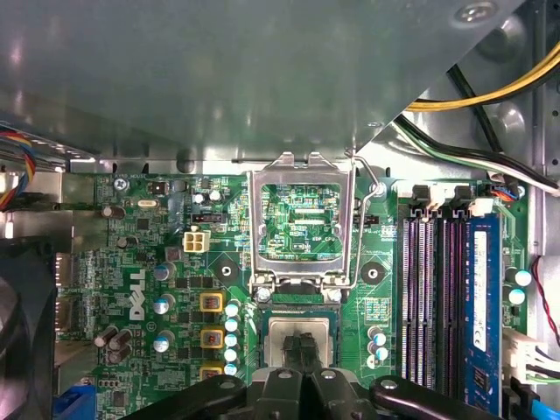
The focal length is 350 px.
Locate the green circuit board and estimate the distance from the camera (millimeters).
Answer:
[166,288], 179 millimeters

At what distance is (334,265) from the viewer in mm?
172

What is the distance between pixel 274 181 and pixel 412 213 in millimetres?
69

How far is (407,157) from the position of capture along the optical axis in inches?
7.39

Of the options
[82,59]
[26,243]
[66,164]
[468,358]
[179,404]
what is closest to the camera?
[82,59]

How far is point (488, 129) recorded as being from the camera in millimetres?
185

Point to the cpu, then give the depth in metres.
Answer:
[278,339], 0.170 metres

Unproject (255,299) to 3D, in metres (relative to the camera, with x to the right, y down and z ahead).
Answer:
(-0.013, 0.044, 0.178)

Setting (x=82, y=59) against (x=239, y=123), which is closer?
(x=82, y=59)

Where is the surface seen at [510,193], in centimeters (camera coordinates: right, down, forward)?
(11.1, -1.0, 16.6)

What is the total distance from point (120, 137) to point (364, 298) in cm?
13.7

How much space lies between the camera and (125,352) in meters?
0.174

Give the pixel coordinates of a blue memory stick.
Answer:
(481, 306)

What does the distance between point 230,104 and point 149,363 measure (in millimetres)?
147

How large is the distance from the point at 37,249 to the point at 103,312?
0.239 ft

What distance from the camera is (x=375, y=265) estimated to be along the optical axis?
0.178 m

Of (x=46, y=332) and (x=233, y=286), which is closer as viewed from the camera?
(x=46, y=332)

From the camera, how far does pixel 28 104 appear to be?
3.83 inches

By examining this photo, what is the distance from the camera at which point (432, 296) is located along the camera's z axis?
6.90 inches

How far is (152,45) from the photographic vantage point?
63mm
